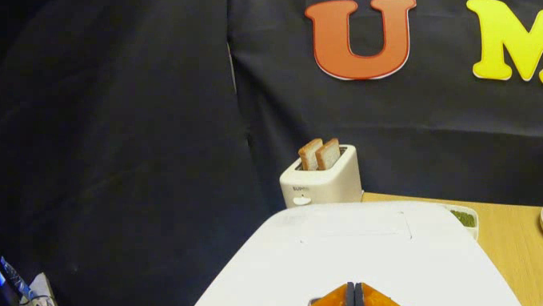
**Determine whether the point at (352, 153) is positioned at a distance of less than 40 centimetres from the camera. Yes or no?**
no

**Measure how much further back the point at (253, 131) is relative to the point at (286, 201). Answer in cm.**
34.9

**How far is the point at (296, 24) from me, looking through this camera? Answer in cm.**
68.6

